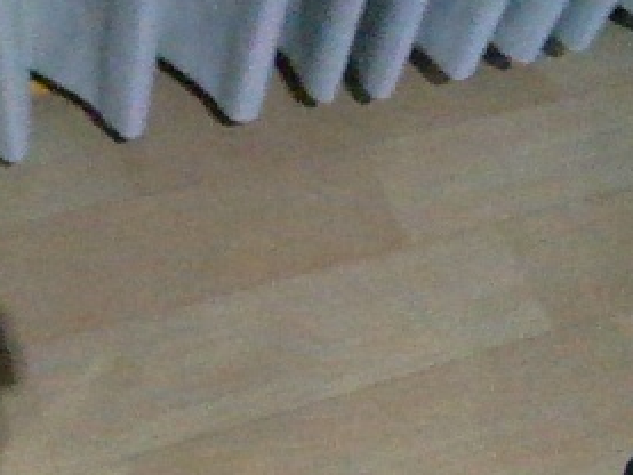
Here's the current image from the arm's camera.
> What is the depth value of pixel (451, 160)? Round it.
103 centimetres.
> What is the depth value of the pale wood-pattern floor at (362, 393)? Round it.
82 centimetres.
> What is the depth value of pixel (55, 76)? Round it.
85 centimetres.
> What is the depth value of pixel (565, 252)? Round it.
97 centimetres.
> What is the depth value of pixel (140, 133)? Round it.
95 centimetres.
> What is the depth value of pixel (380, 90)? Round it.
102 centimetres.
